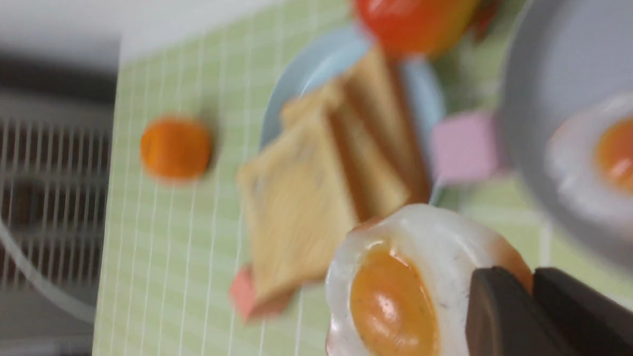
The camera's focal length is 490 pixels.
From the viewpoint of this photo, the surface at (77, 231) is 94.8cm away.
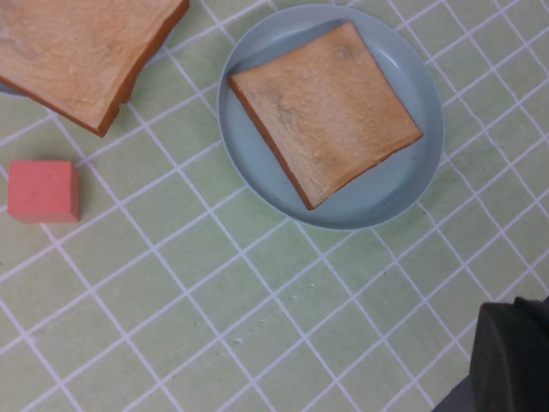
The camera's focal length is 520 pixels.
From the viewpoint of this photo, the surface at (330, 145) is 39.5cm away.
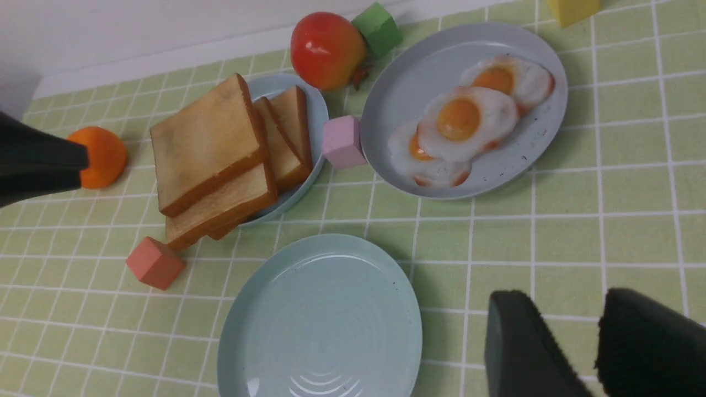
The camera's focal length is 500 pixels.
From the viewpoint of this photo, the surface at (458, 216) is 42.0cm away.
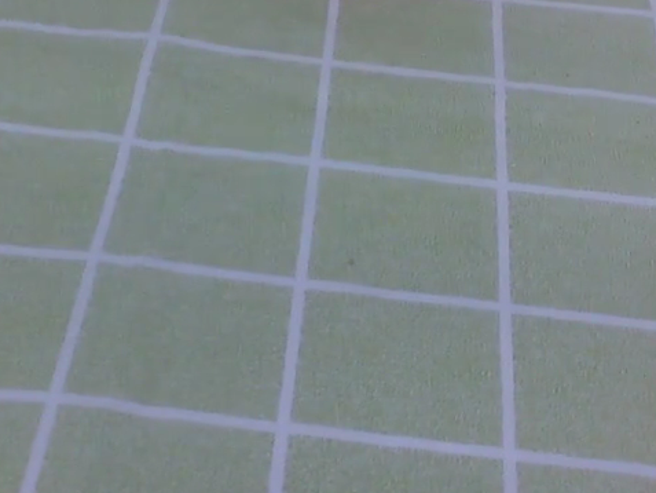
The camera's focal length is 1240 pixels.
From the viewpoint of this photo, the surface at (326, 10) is 34.3cm away.
